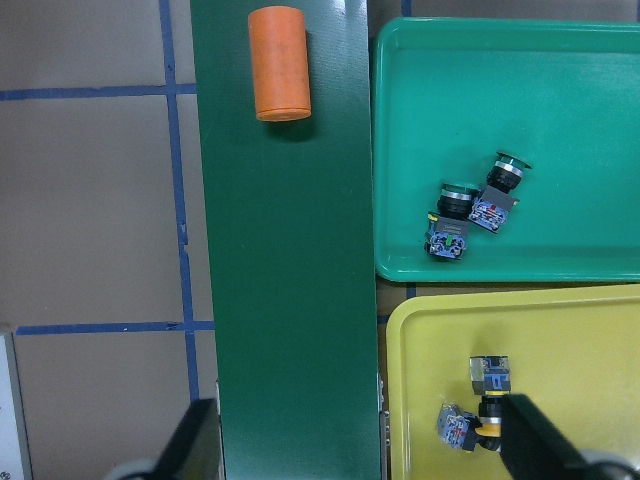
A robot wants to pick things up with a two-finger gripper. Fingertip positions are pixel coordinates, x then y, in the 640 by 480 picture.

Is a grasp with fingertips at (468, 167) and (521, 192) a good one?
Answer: Yes

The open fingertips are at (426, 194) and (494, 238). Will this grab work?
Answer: Yes

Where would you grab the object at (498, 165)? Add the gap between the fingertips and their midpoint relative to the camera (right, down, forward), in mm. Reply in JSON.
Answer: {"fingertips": [[435, 179], [501, 230]], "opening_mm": 87, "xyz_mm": [149, -36, 474]}

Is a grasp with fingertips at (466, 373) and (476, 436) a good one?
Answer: No

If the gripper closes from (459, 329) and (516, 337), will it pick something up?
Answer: No

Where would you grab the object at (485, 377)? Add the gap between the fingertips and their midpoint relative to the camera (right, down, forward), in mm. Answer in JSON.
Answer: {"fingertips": [[438, 398], [504, 411]], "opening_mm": 72, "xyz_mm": [158, 175, 493]}

